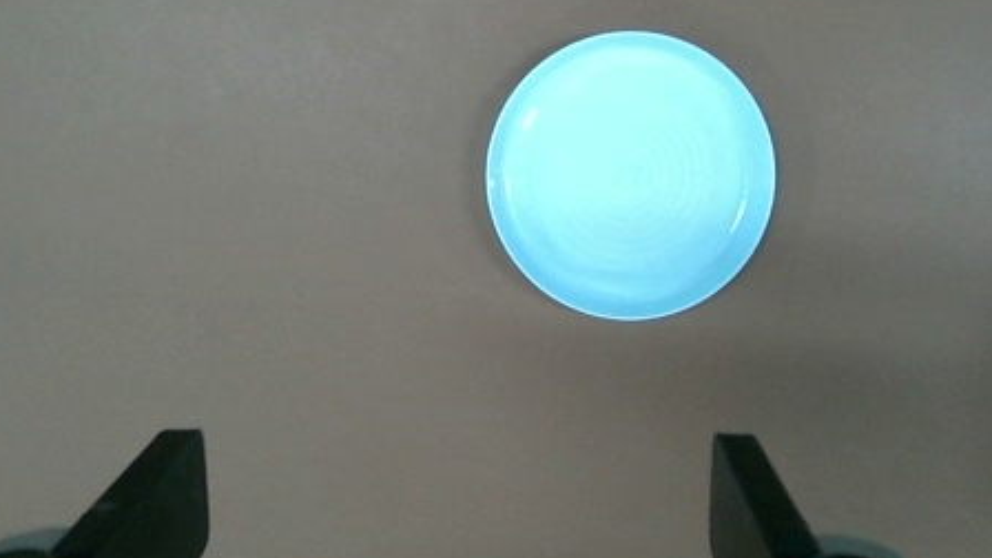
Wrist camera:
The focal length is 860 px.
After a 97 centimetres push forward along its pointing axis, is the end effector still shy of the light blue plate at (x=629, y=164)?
no
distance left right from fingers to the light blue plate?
right 8.7 centimetres
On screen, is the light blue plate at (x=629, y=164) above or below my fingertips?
above
